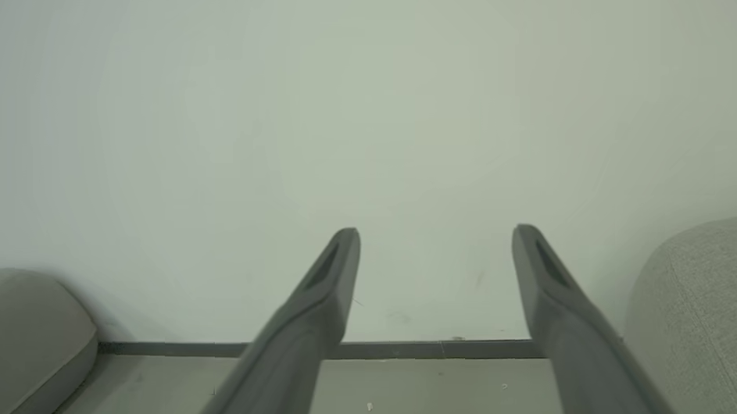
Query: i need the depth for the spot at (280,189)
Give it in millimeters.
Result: Relative to the camera, the spot at (280,189) sits at a depth of 662 mm.
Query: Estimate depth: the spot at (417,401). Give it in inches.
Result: Relative to the camera, the spot at (417,401) sits at a depth of 26.7 in.
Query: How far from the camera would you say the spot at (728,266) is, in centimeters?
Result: The distance from the camera to the spot at (728,266) is 29.2 cm.
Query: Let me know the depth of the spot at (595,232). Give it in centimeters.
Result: The spot at (595,232) lies at roughly 51.4 cm from the camera.
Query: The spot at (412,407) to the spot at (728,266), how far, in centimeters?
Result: The spot at (412,407) and the spot at (728,266) are 53.6 cm apart.
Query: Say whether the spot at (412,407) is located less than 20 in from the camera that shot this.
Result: no
